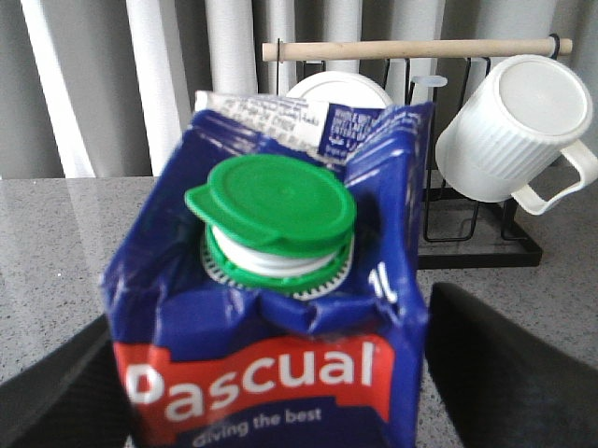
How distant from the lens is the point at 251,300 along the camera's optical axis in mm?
83

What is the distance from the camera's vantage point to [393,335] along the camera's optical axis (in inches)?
3.25

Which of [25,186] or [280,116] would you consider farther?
[25,186]

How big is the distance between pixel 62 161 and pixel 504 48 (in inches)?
19.58

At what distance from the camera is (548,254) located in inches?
16.20

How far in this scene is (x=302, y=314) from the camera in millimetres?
81

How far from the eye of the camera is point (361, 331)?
0.278ft

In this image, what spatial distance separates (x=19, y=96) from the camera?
540 millimetres

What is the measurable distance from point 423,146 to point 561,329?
28.4 cm

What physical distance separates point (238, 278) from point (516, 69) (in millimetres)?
309

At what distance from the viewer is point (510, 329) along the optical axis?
3.28 inches

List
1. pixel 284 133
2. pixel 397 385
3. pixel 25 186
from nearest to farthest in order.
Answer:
1. pixel 397 385
2. pixel 284 133
3. pixel 25 186

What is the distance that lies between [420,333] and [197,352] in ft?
0.128

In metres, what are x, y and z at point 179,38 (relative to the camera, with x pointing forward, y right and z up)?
(0.508, -0.131, 0.182)

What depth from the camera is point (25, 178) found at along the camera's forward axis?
57.0 cm

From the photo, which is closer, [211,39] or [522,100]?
[522,100]

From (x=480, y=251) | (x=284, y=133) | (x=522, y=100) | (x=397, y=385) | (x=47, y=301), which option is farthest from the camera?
(x=480, y=251)

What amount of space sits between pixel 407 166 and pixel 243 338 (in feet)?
0.161

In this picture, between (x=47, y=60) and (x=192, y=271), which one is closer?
(x=192, y=271)

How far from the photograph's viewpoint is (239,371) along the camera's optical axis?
0.085 m

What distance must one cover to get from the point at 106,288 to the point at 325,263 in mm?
39

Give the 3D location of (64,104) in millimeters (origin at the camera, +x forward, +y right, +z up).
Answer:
(514, -261, 111)

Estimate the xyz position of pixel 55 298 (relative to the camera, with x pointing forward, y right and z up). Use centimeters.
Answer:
(36.3, -19.2, -7.5)
